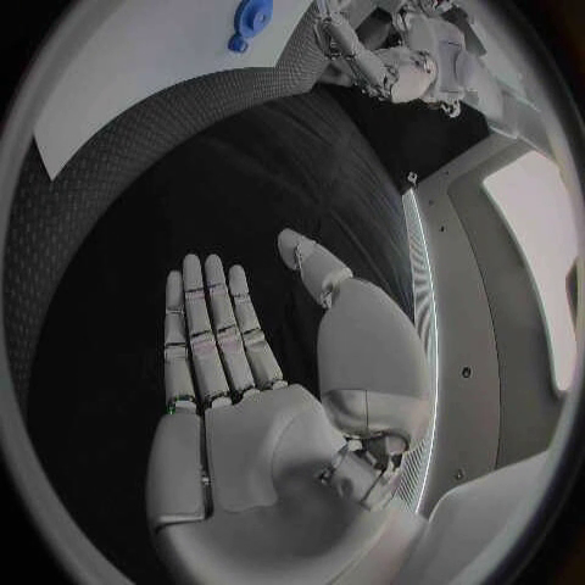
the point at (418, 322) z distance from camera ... 136 cm
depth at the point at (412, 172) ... 213 cm
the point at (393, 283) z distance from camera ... 132 cm
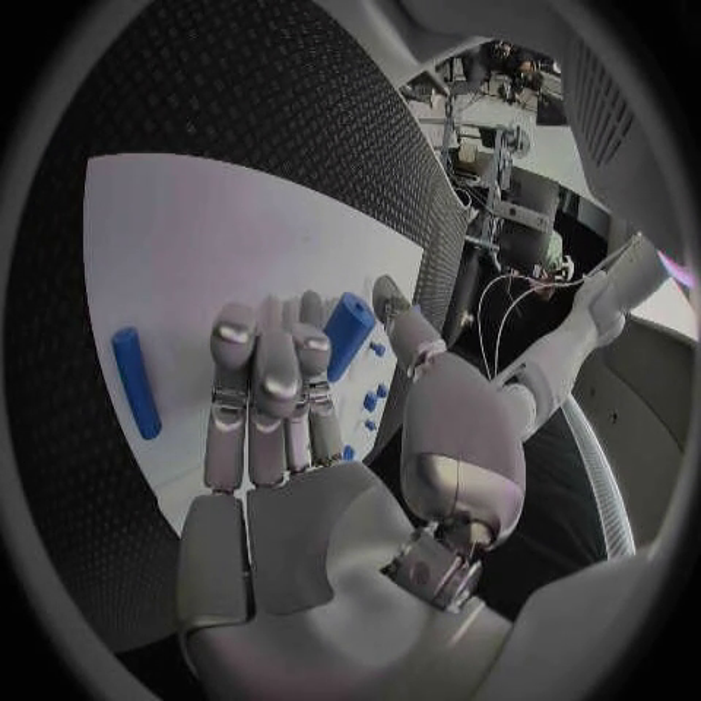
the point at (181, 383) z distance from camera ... 10 cm
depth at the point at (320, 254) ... 16 cm
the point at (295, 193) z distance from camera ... 12 cm
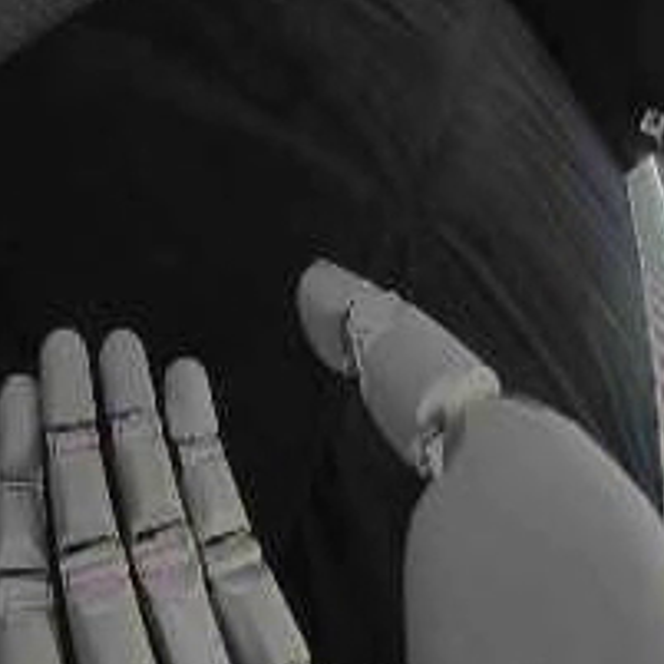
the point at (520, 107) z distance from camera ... 180 cm
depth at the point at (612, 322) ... 166 cm
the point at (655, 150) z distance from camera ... 262 cm
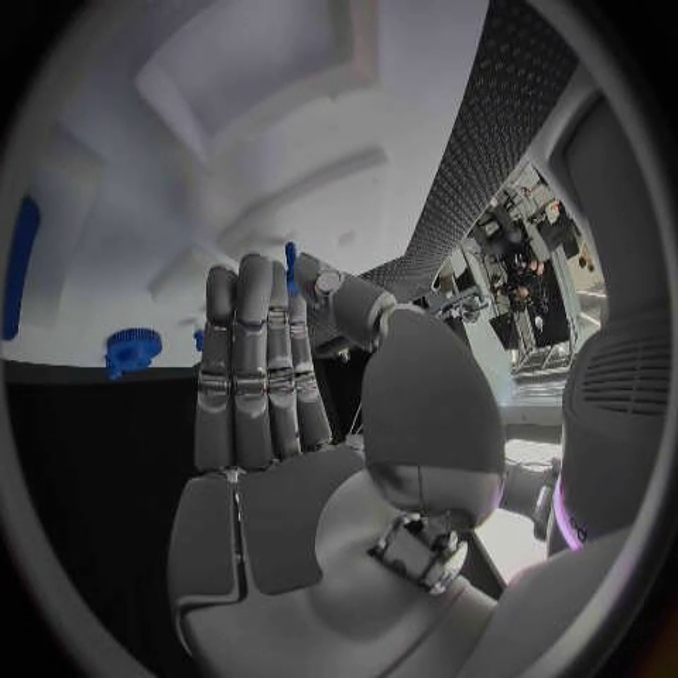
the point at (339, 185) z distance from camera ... 10 cm
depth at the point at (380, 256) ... 23 cm
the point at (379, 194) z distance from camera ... 12 cm
